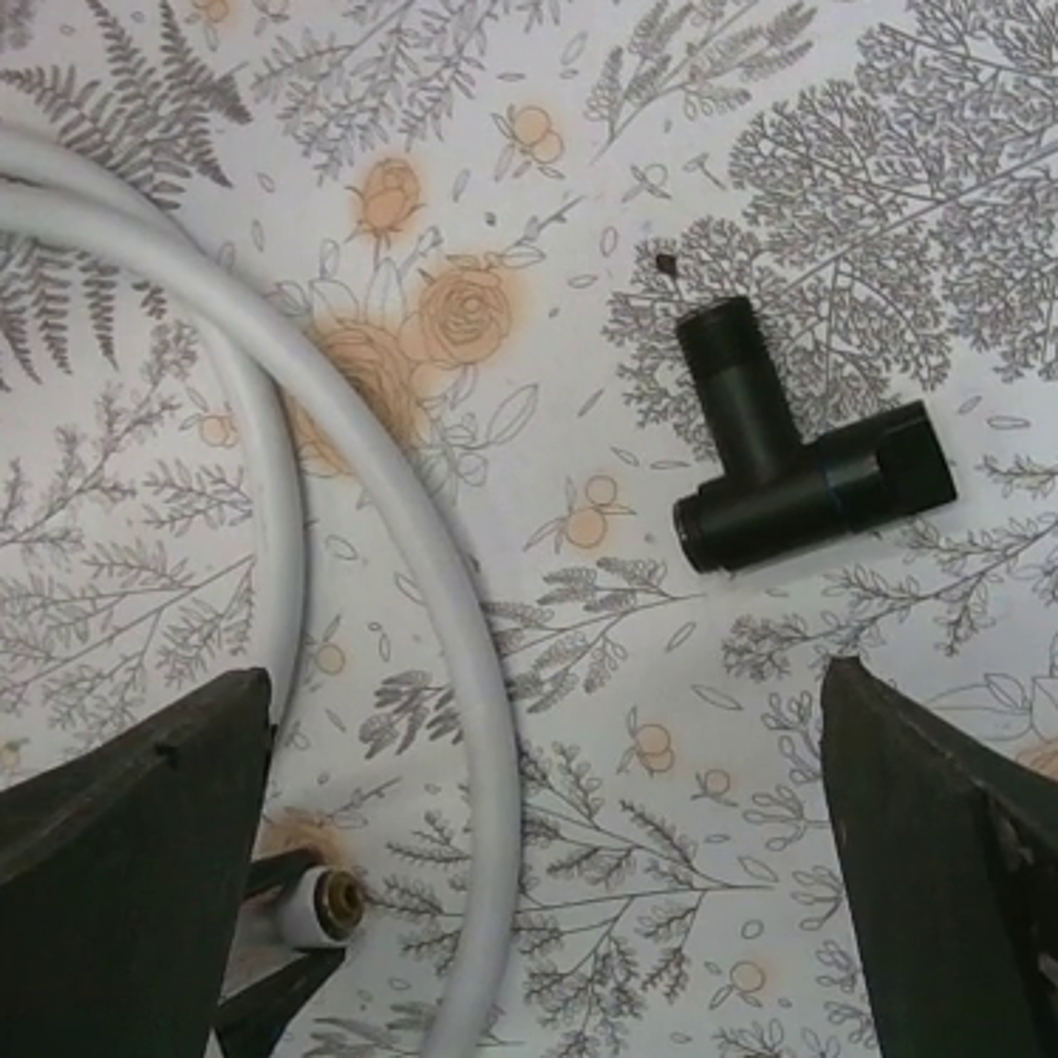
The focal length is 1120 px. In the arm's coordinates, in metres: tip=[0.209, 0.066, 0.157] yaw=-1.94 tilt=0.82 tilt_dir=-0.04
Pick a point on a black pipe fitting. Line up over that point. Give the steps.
Black pipe fitting: pixel (790, 493)
Where the gripper would land: (728, 577)
Gap right in the image ≈ 0.016 m
Gap up in the image ≈ 0.021 m
Image right, in the arm's axes = (cos(yaw), sin(yaw)) = (cos(-1.94), sin(-1.94)) = (-0.361, -0.933)
Image up, in the arm's axes = (-sin(yaw), cos(yaw)) = (0.933, -0.361)
Move = gap right × image right + gap up × image up = 0.016 × (-0.361, -0.933) + 0.021 × (0.933, -0.361) = (0.014, -0.023) m
Goal = tip + move = (0.209, 0.066) + (0.014, -0.023) = (0.223, 0.043) m
Length of the move = √(0.014² + (-0.023)²) = 0.027 m
Lined up already (within 0.02 m)? 0.027 ≥ 0.02, so no
